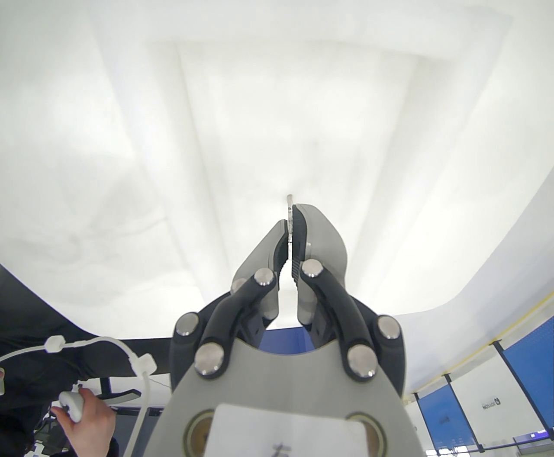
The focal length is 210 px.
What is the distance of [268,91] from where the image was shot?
0.409ft

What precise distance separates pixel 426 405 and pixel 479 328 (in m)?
1.740

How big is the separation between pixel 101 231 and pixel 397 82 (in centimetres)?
25.2

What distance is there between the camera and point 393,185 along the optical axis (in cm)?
17.3

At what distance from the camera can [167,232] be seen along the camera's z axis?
0.186m

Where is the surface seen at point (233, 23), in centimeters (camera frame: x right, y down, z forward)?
(-2.3, -10.0, 10.2)

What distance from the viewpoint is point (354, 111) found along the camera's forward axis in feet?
0.447

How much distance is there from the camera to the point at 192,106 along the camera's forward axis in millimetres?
128

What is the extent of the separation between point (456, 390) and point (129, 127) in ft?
14.742

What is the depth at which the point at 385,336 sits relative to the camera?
0.214 feet

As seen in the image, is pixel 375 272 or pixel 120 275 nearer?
pixel 120 275

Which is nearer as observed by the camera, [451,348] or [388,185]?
[388,185]

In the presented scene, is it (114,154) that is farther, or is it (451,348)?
(451,348)

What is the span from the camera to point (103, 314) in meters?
0.258

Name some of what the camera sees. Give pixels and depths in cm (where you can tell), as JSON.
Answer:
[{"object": "shallow white tray", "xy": [130, 107], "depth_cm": 12.3}, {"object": "thin metal key", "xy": [289, 203]}]

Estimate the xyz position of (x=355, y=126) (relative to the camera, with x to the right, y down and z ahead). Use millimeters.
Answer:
(53, -64, 142)

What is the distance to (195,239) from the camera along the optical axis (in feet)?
0.640

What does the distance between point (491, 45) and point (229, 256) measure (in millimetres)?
254
